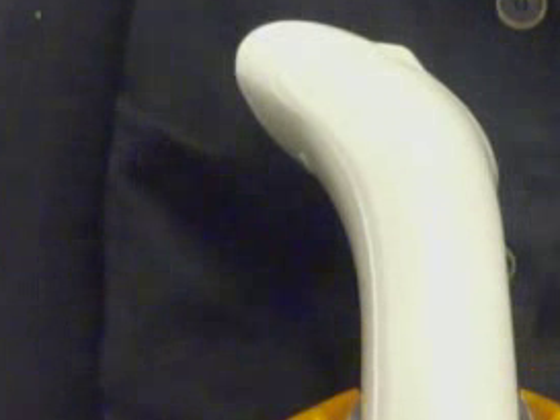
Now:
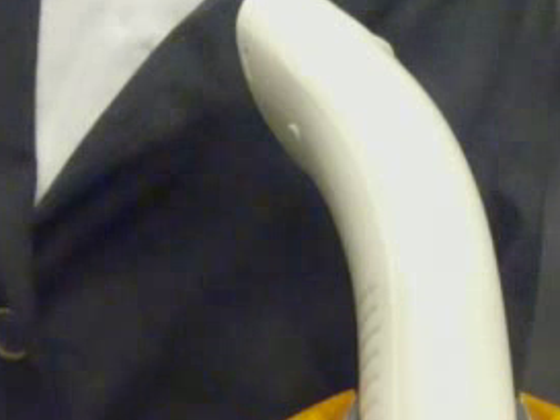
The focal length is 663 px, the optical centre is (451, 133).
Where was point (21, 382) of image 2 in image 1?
[535, 47]
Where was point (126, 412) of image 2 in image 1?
out of view
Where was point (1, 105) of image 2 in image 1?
out of view
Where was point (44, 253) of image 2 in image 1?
out of view
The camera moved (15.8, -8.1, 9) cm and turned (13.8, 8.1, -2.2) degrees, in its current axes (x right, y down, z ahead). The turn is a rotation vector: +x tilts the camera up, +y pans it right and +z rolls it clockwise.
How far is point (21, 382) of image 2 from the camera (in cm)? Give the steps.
Match in image 1: (535, 47)
Lens distortion: too large to triangulate
Depth ≈ 19.2 cm
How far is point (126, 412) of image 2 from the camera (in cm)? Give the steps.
Match in image 1: out of view, so can't triangulate
Depth ≈ 21.1 cm
